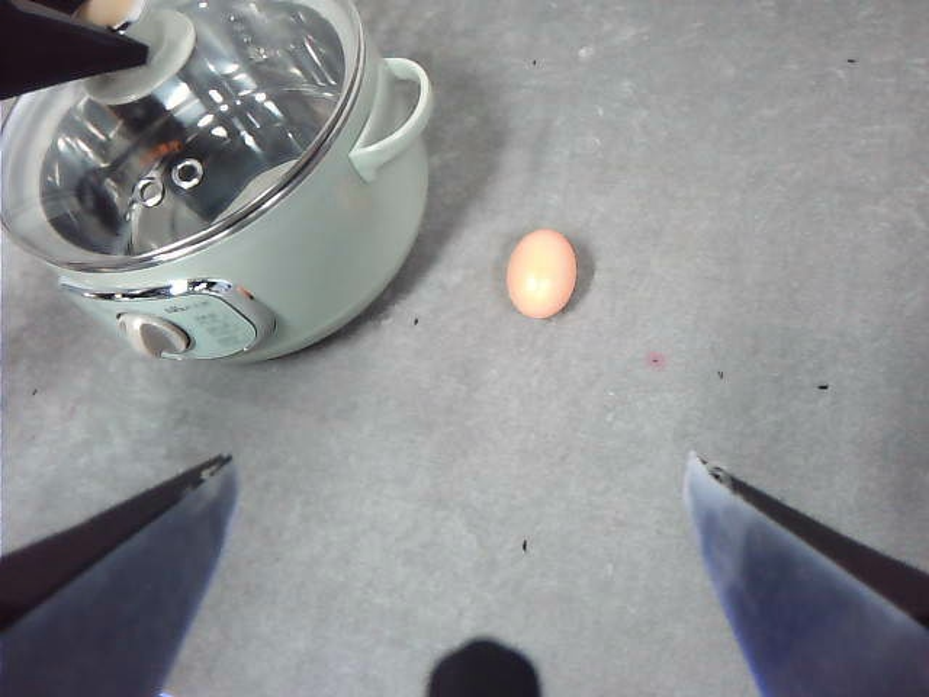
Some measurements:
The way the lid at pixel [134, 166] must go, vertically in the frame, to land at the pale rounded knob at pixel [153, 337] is down.
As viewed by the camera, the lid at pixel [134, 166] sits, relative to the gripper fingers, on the left.
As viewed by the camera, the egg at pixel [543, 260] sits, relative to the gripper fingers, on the right.
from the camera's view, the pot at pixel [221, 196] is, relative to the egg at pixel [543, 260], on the left.
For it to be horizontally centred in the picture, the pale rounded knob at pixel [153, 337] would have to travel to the right.
